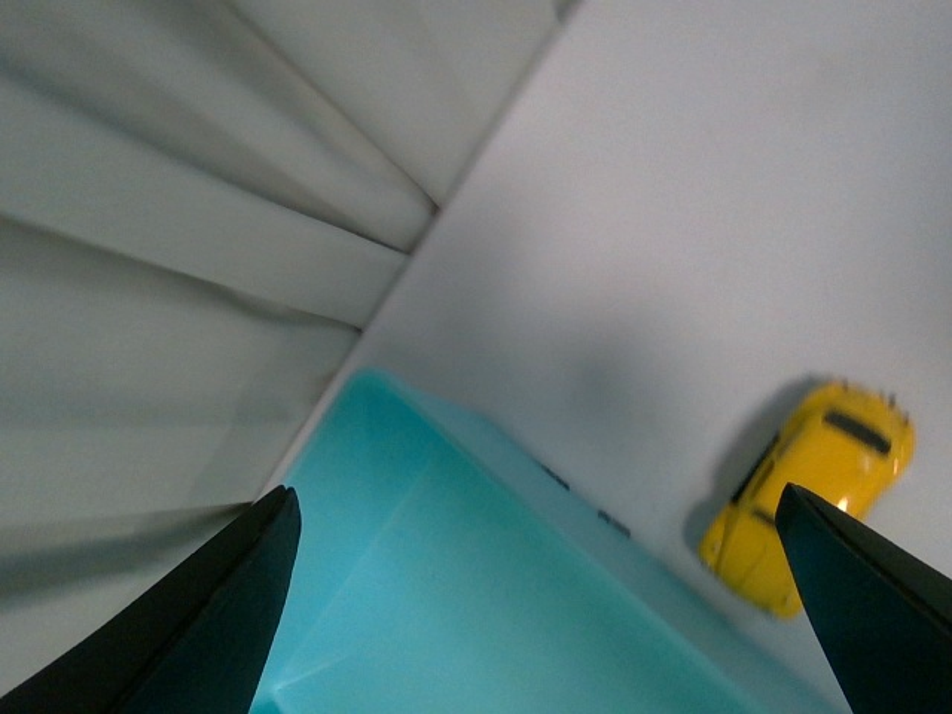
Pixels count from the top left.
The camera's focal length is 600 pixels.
Input: Looking down the gripper's axis, how far ahead of the tips is the bin at (476, 595)? Use cm. Return JSON.
Output: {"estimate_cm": 13.9}
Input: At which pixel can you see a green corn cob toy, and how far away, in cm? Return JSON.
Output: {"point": null, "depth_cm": null}
